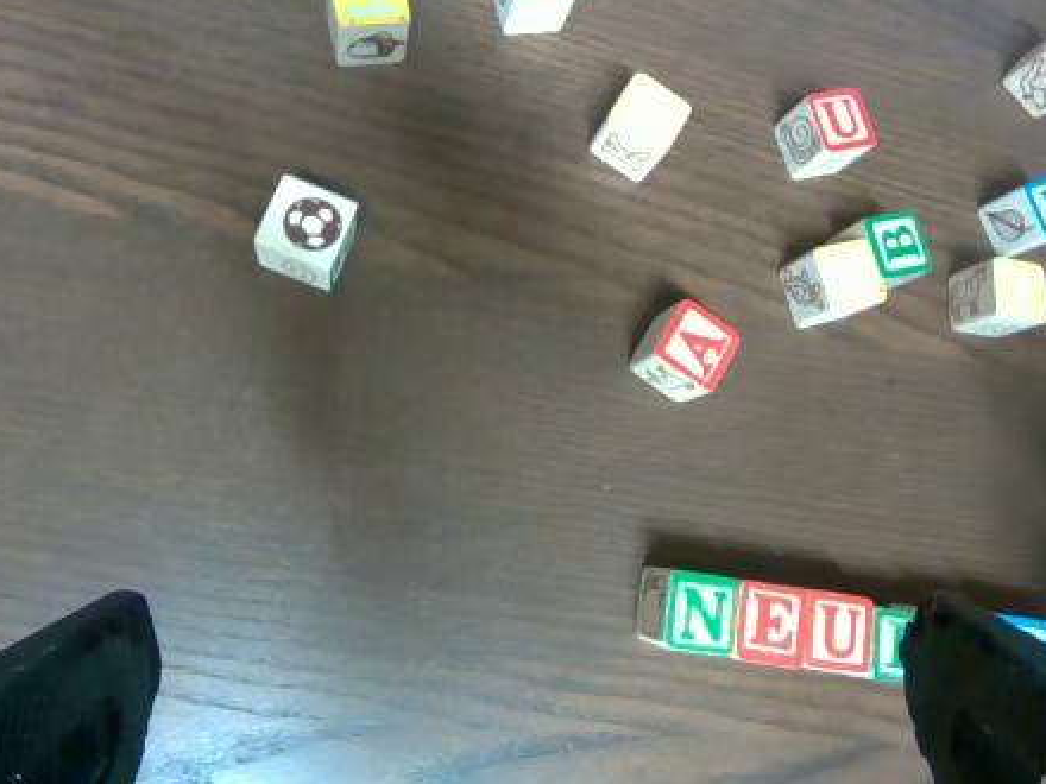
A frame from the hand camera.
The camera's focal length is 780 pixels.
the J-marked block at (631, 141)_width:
2.9 cm
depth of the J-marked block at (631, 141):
33.9 cm
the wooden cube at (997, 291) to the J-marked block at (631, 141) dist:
18.8 cm
